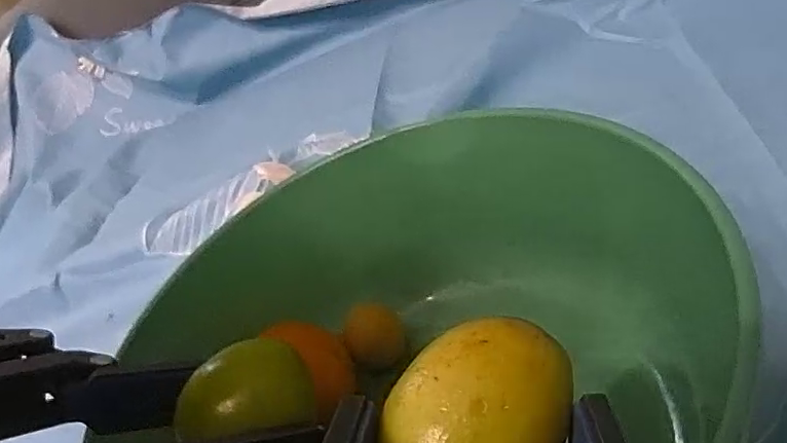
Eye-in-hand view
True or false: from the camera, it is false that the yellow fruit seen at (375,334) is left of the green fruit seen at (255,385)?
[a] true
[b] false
[a] true
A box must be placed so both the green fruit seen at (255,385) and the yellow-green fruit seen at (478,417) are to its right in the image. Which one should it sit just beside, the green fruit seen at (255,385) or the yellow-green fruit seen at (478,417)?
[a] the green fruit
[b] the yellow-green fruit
[a] the green fruit
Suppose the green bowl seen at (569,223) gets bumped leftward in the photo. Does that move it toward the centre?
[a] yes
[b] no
[a] yes
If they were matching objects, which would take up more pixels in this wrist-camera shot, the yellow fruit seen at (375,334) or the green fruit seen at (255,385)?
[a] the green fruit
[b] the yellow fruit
[a] the green fruit
